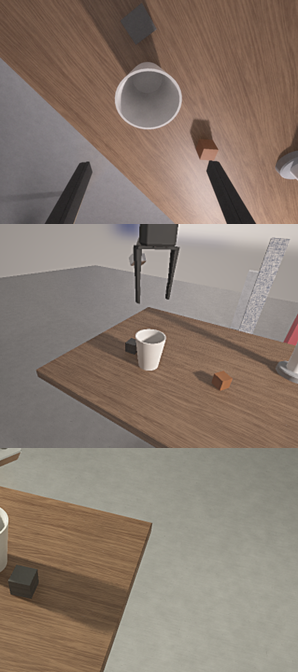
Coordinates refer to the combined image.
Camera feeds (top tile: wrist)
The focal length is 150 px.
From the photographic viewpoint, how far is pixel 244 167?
417 millimetres

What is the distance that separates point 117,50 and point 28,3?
14.2 cm

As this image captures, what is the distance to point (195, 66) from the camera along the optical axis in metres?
0.278

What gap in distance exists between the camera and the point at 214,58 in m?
0.271

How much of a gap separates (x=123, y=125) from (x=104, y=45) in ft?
0.544

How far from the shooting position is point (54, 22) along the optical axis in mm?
239

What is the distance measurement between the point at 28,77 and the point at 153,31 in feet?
0.801

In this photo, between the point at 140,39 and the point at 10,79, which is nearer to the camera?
the point at 140,39

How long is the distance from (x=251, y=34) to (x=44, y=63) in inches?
14.18

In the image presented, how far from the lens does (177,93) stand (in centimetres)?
19.7

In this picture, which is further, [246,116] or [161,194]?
[161,194]

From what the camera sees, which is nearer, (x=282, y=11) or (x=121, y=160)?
(x=282, y=11)

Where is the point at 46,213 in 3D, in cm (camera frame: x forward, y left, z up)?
(179.3, 121.7, -119.5)

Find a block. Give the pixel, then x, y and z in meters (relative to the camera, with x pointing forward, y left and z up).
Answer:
[207,149], at (0.335, -0.128, -0.084)

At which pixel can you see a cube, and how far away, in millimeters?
(138,23), 210 millimeters

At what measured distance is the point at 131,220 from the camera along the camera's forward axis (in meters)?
1.921

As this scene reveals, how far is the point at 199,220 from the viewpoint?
55.5 cm

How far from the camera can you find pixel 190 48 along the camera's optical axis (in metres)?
0.262

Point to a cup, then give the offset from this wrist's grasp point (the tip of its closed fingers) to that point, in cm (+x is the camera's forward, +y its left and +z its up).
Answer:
[148,97], offset (17.8, 0.2, 6.6)

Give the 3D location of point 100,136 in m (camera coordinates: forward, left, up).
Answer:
(0.352, 0.112, -0.057)
